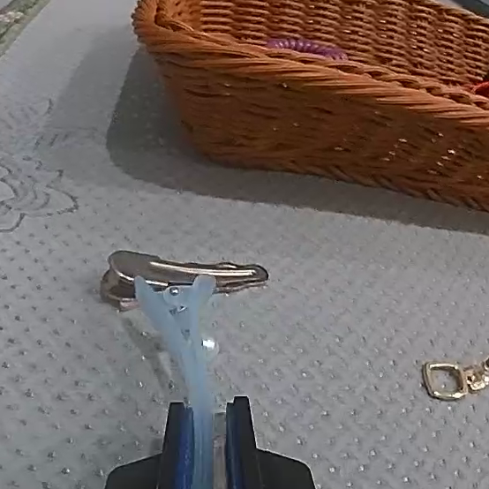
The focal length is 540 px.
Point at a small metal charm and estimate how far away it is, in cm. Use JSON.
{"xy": [474, 379], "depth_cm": 16.6}
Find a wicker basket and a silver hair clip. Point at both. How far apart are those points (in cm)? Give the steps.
Wicker basket: pixel (390, 116), depth ≈ 19.2 cm
Silver hair clip: pixel (116, 287), depth ≈ 17.1 cm
Gap across the image ≈ 11.8 cm
Depth gap = 19.2 - 17.1 = 2.1 cm
Total distance = sqrt(gap across the image^2 + depth gap^2) = sqrt(11.8^2 + 2.1^2) = 12.0 cm
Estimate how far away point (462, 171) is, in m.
0.222
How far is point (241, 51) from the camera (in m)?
0.170
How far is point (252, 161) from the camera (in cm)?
23.0
